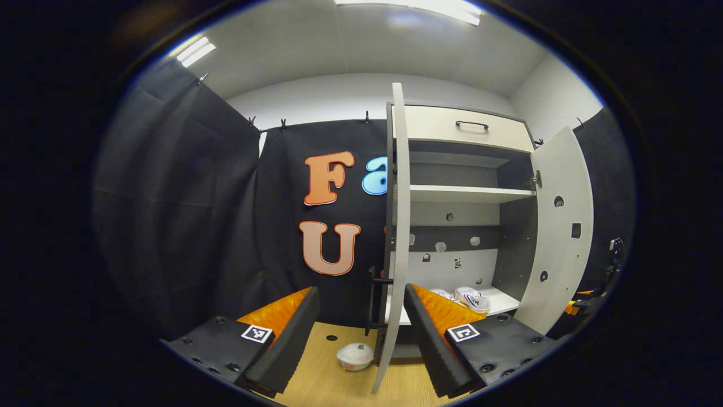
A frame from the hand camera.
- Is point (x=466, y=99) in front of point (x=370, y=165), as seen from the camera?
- no
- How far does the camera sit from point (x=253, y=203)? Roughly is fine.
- around 94 cm
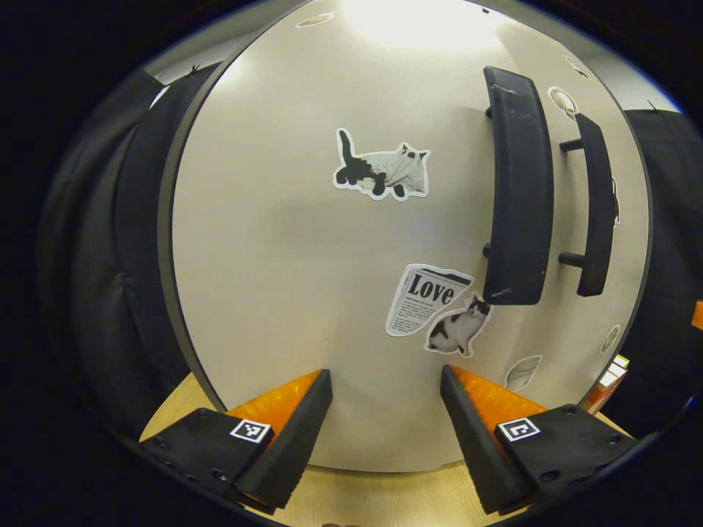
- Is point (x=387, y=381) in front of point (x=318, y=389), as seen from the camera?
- no
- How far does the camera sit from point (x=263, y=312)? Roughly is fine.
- around 14 cm
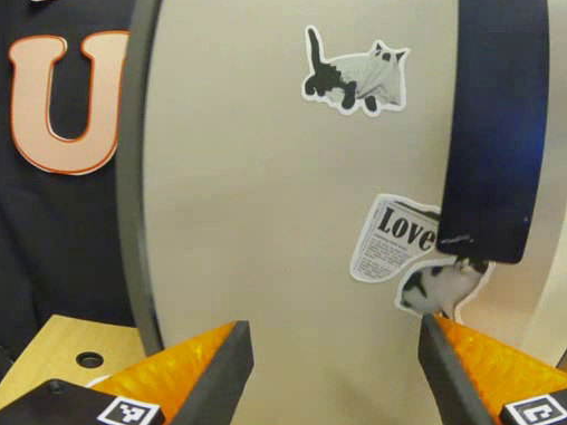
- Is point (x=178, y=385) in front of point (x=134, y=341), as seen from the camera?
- yes
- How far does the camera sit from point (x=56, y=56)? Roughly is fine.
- around 54 cm
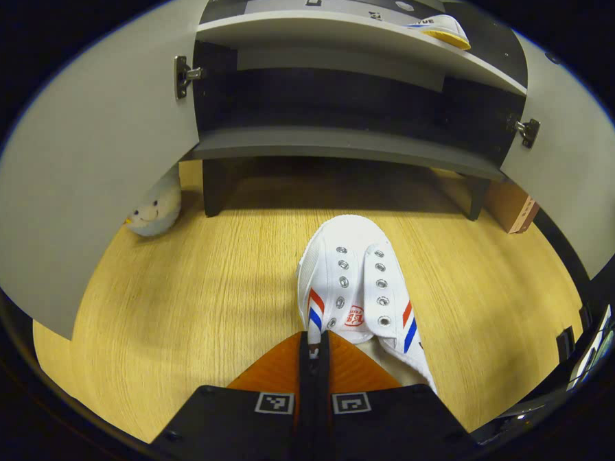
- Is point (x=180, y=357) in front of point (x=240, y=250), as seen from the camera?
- yes
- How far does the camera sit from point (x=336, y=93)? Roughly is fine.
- around 37 cm
